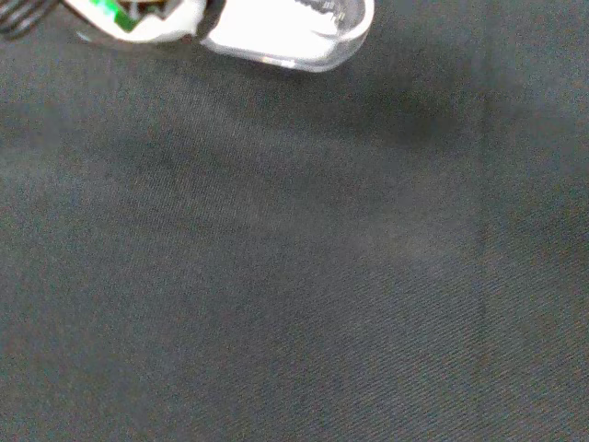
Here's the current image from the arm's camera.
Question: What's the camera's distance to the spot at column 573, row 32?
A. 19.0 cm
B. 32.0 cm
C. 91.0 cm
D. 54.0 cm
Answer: A

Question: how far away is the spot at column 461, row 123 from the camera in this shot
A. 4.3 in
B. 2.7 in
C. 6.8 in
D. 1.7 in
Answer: C

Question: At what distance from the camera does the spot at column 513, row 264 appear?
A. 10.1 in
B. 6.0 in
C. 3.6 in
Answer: B

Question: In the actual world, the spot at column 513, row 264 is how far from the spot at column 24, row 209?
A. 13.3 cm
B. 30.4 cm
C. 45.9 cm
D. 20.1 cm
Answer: A

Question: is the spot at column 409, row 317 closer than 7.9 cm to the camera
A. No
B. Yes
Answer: A

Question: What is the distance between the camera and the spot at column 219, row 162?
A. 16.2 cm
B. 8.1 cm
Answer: A

